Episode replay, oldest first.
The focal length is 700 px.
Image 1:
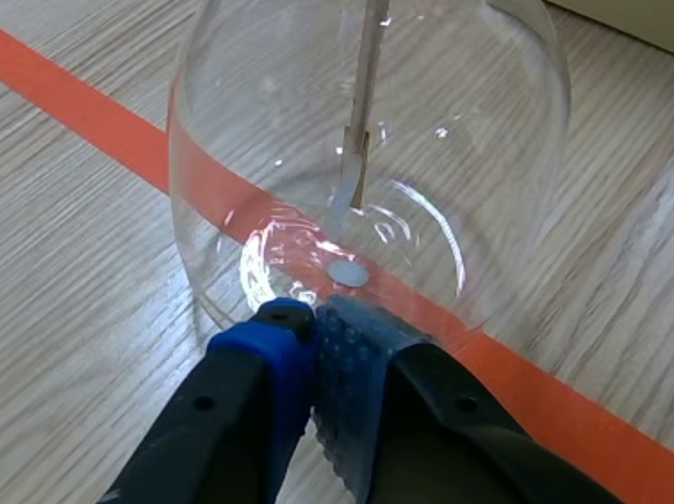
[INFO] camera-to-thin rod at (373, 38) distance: 126 mm.
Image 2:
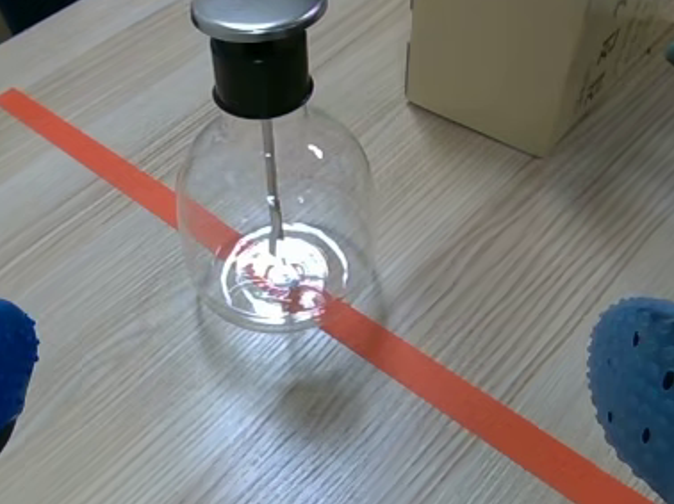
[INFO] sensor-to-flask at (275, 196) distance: 294 mm.
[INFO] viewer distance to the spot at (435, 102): 444 mm.
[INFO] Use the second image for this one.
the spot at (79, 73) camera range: 501 mm.
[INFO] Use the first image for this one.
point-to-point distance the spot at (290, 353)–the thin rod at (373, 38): 57 mm.
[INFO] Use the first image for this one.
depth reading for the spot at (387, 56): 129 mm.
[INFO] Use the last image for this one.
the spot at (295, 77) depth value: 268 mm.
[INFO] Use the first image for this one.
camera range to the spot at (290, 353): 124 mm.
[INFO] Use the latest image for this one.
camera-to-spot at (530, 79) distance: 394 mm.
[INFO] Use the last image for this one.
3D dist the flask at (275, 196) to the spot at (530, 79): 177 mm.
